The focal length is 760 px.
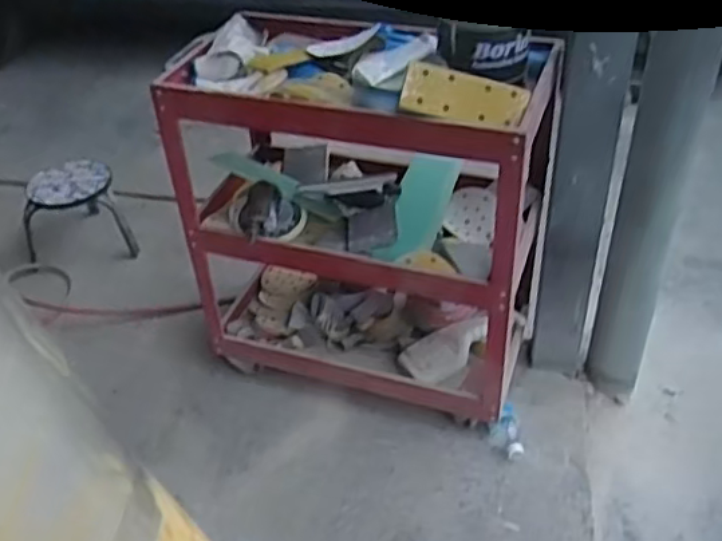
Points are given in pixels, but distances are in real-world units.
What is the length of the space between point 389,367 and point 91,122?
174.0 cm

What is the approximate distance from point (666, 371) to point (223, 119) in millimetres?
1157

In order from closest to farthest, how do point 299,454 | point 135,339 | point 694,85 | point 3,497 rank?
point 3,497 → point 694,85 → point 299,454 → point 135,339

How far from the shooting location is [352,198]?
153.0 centimetres

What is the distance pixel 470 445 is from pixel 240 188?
0.719 m

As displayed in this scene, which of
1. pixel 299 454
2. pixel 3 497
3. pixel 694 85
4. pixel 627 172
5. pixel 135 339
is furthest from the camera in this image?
pixel 135 339

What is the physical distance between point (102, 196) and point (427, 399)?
3.654 ft

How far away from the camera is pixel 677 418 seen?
5.403 feet

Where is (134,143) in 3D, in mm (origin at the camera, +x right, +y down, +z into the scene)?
(-833, -466, 2755)

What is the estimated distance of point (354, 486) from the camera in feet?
5.073

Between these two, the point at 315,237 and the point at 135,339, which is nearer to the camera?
the point at 315,237

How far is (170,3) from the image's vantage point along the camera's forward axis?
2.710 metres

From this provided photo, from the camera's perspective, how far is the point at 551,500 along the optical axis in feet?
4.910

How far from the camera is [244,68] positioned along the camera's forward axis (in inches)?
54.28

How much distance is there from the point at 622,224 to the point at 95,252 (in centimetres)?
139.4

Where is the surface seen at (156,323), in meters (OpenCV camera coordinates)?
(-0.541, 0.140, 1.980)

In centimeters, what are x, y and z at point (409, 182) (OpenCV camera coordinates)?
(9.7, -17.7, 153.2)

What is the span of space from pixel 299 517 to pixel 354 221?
596mm

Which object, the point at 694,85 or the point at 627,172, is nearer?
the point at 694,85

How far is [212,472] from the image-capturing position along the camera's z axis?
155.7 centimetres

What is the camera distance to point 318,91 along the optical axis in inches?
48.89

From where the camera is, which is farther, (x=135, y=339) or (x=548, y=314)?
(x=135, y=339)

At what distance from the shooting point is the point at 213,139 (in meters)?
2.339
